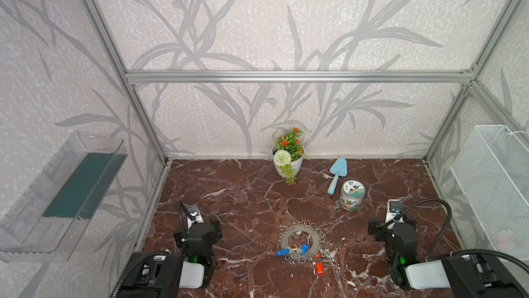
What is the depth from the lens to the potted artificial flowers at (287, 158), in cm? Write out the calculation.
Physical span ≈ 20.5 cm
Edge pixels: (287, 132), (287, 184)
Span in the image = 184 - 132 = 52 px
Focal length ≈ 280 px
Depth = focal length * physical span / span in the image = 280 * 20.5 / 52 = 110.4 cm
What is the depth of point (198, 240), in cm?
71.6
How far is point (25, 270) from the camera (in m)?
0.622
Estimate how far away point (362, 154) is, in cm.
129.1
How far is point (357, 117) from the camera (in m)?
1.143
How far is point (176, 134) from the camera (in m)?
1.188
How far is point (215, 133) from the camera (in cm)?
119.0
